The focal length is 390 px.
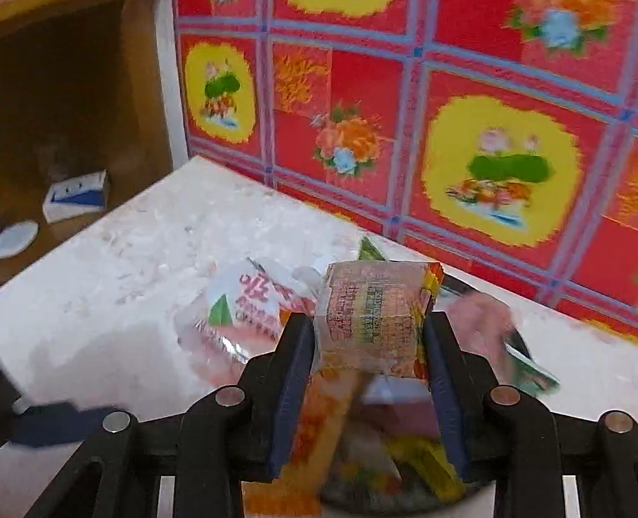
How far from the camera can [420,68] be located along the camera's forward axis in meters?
0.232

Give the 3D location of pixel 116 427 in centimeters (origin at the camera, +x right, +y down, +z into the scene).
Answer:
(-4.6, 3.8, 7.1)

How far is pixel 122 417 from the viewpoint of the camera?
7.4cm

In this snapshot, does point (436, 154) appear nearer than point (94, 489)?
No

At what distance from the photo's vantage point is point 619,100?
161 mm

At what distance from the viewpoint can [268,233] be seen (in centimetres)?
32.1

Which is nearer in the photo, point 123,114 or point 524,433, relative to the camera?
point 524,433

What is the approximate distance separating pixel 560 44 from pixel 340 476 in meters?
0.263

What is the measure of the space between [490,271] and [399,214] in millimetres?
89

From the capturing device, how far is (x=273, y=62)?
30.3 cm

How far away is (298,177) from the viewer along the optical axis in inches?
14.36

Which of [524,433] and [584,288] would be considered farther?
[584,288]

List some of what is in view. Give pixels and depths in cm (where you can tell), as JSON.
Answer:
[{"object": "wooden shelf", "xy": [25, 10]}, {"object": "plate", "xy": [401, 505], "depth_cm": 15.1}, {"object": "small clear-wrapped snack block", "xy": [376, 311]}]

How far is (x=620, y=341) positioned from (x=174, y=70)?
1.693 feet

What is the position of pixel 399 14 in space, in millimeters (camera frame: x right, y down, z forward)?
(50, -162, 216)

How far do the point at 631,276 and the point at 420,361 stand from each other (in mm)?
218

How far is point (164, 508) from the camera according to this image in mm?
156

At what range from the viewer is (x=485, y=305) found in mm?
173
